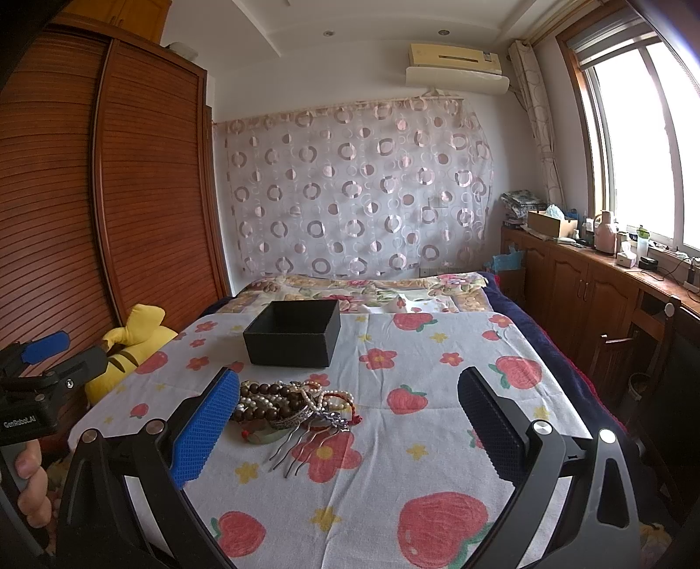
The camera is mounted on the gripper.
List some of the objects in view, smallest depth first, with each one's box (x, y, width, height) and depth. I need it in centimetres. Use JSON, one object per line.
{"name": "black box", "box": [243, 299, 98, 69], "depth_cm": 36.0}
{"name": "yellow plush toy", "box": [85, 304, 92, 101], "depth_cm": 62.7}
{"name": "wooden cabinet", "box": [544, 248, 44, 111], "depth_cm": 116.2}
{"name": "cardboard box", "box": [527, 211, 51, 27], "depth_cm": 147.8}
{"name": "wooden cabinet", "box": [520, 235, 31, 91], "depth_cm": 151.1}
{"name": "cardboard box", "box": [496, 268, 30, 37], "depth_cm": 166.9}
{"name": "patterned curtain", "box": [224, 97, 269, 181], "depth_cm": 202.4}

